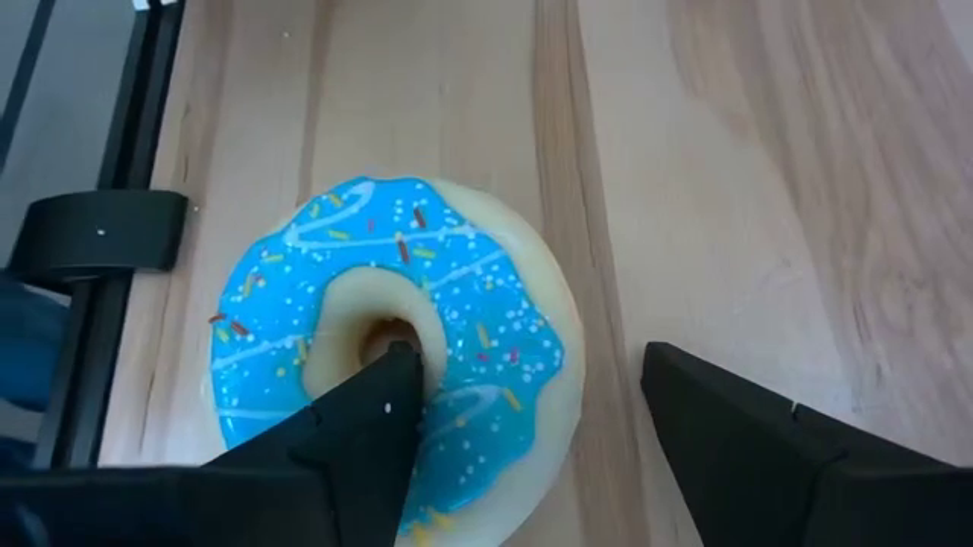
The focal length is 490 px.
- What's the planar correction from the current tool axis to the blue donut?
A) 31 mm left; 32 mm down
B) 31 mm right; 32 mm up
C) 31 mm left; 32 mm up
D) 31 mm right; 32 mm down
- C
